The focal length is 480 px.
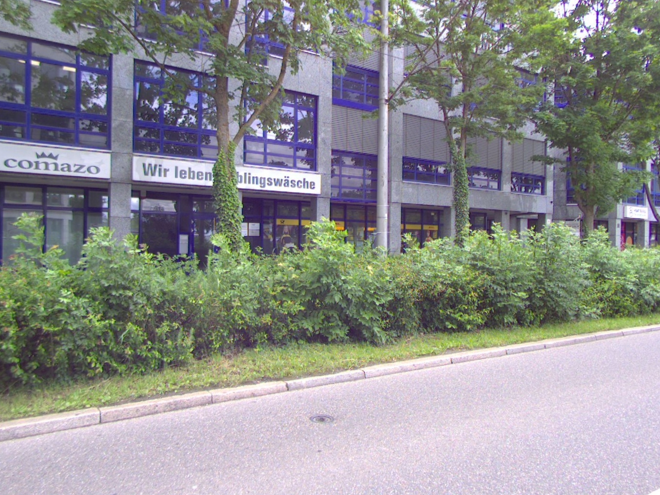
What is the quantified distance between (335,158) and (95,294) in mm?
15261

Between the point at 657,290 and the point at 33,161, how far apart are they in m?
15.3

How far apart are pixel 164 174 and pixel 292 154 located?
5.02 m

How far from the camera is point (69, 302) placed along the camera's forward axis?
444cm

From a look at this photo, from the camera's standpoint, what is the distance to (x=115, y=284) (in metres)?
4.92

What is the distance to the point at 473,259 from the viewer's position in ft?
26.7

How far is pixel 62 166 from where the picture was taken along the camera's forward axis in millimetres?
12616

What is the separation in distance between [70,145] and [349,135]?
10.7 metres

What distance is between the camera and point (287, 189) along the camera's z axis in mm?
17282

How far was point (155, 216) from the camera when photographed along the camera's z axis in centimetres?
1698

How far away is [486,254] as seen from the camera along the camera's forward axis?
8555 millimetres

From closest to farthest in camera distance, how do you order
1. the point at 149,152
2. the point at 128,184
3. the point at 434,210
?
1. the point at 149,152
2. the point at 128,184
3. the point at 434,210

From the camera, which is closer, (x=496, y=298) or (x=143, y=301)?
(x=143, y=301)

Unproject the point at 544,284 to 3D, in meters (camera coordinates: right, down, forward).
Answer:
(3.80, 0.62, 8.94)

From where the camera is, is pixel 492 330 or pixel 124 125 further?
pixel 124 125

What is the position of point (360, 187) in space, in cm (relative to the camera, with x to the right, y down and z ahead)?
(124, -241, 2009)

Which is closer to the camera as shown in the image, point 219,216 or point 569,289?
point 569,289

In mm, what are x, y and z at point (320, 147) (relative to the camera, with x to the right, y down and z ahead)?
(-372, -3666, 18032)

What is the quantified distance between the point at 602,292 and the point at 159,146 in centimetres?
1238

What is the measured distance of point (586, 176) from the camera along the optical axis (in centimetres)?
2071

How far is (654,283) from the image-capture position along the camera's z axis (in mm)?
11280

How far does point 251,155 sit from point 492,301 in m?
10.6

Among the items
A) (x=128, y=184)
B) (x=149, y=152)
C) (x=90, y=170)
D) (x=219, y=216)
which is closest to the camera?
(x=219, y=216)
